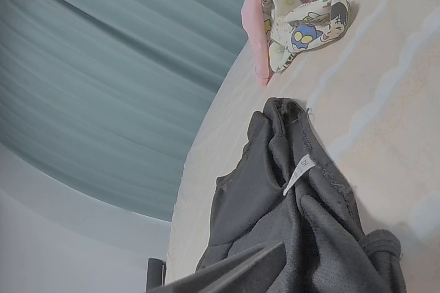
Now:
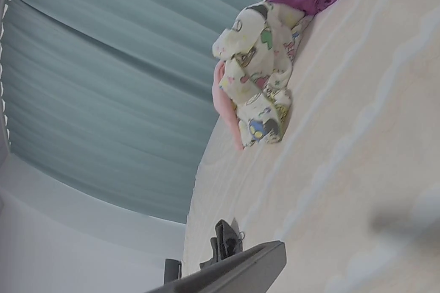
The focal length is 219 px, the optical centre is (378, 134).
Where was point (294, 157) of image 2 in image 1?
[377, 28]
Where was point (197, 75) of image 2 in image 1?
[194, 59]
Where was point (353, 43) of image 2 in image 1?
out of view
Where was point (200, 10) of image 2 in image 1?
out of view
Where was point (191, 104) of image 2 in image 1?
[186, 92]
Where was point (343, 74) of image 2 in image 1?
out of view
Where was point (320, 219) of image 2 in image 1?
out of view
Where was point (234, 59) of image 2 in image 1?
out of view
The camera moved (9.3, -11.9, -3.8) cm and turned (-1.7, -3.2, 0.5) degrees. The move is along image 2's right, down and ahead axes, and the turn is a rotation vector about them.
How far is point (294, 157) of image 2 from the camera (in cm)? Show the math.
In image 1: (377, 28)
Lens distortion: too large to triangulate
Depth by eye ≈ 21.3 cm
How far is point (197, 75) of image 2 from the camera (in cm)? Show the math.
In image 1: (194, 59)
Lens distortion: too large to triangulate
Depth by eye ≈ 126.2 cm
